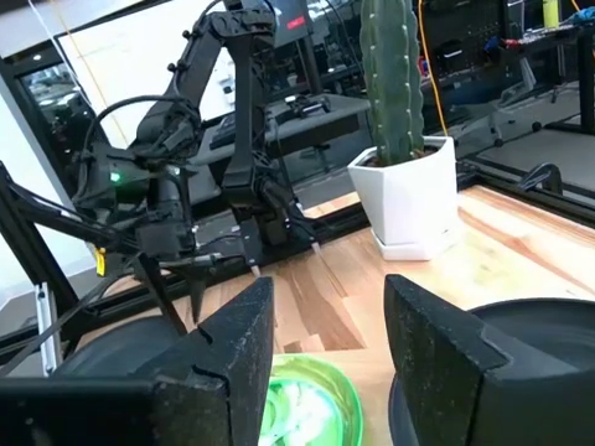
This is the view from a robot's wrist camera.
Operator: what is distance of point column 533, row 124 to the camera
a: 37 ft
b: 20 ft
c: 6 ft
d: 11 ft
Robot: d
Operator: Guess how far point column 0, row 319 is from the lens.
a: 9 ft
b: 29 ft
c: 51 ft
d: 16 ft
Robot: a
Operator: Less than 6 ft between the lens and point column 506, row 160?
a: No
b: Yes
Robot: a
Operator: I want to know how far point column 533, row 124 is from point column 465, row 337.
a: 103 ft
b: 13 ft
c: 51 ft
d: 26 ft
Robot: b
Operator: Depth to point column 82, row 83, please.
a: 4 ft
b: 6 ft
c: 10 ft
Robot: c
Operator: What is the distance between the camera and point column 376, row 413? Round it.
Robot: 1 ft.
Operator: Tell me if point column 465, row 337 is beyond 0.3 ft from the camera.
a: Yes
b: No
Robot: b
